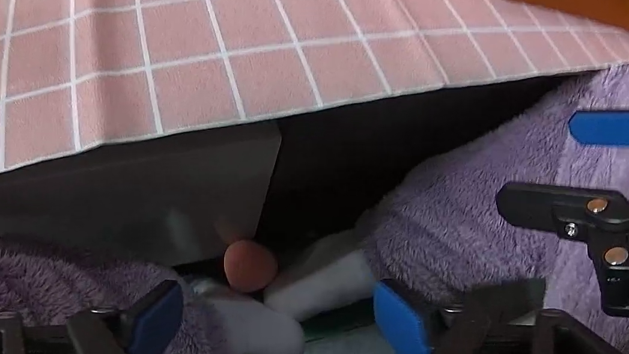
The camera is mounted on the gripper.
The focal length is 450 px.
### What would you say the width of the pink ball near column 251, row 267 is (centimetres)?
About 5.2 centimetres

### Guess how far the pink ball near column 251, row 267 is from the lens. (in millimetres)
About 432 millimetres

